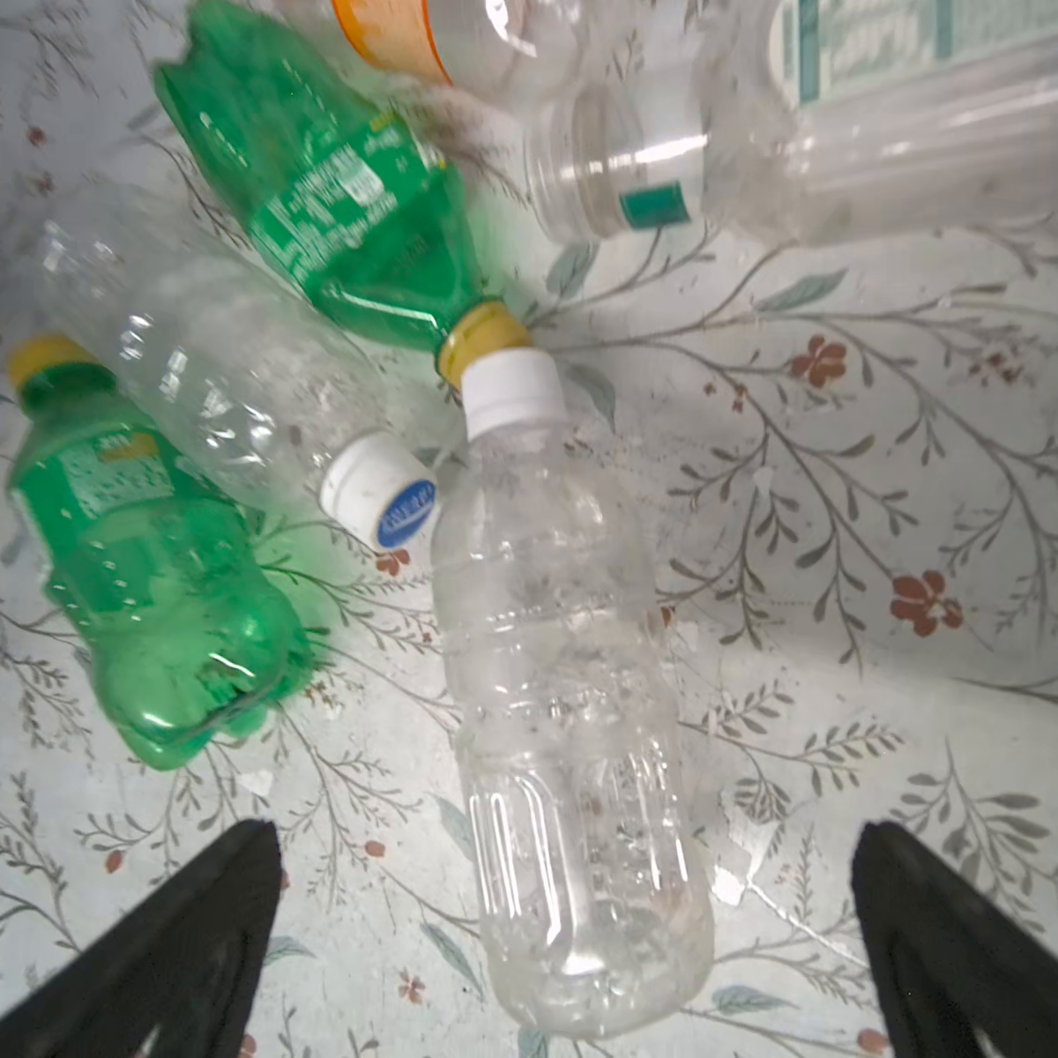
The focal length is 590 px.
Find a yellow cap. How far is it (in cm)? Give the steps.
Location: (485, 338)
Opposite edges: (436, 369), (515, 319)
Apparent span = sqrt((515 - 436)^2 + (369 - 319)^2) = 93 px
Real span ≈ 3.0 cm
Distance = focal length * real span / apparent span = 590 * 3.0 / 93 = 19.0 cm
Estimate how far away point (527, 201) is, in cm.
21.9
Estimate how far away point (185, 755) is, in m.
0.20
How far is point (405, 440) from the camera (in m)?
0.23
